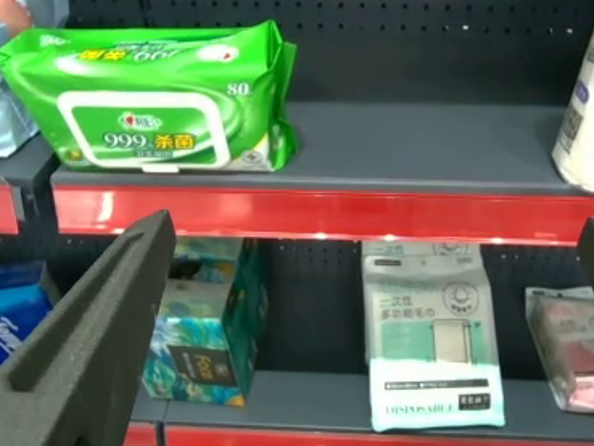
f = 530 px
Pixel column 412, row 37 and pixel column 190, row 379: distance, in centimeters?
~48.8 cm

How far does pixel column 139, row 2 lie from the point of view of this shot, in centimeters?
~64.1 cm

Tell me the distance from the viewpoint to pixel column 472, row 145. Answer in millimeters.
~459 mm

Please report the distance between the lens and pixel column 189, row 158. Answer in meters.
~0.419 m

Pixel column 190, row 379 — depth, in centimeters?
~65.9 cm

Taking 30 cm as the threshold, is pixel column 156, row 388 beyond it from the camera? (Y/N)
Y

